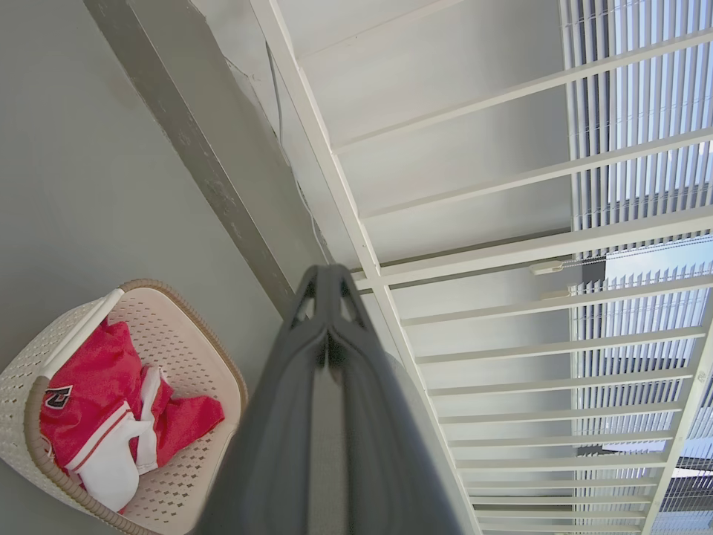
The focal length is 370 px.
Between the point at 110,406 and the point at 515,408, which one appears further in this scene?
the point at 515,408

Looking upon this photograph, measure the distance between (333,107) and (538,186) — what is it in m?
0.622

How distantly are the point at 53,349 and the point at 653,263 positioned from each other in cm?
128.5

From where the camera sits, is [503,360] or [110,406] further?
[503,360]

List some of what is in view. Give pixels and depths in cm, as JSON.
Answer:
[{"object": "basket", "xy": [189, 350], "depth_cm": 49.1}]

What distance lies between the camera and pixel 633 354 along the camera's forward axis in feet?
3.966

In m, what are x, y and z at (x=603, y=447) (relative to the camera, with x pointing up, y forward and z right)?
(-0.675, 1.449, 0.921)

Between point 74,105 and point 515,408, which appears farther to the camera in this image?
point 515,408

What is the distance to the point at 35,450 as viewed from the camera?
258mm

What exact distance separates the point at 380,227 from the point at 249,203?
1.719 ft

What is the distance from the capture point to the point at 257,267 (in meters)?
0.862

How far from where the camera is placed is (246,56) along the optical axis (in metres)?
0.856

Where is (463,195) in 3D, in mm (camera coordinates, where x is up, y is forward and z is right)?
(164, 858, 242)

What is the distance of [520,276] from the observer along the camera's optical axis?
1.211 meters

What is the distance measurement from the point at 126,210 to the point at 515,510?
2.017 metres

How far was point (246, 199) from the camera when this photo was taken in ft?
2.529

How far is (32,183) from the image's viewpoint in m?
0.414

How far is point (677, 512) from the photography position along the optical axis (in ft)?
5.639
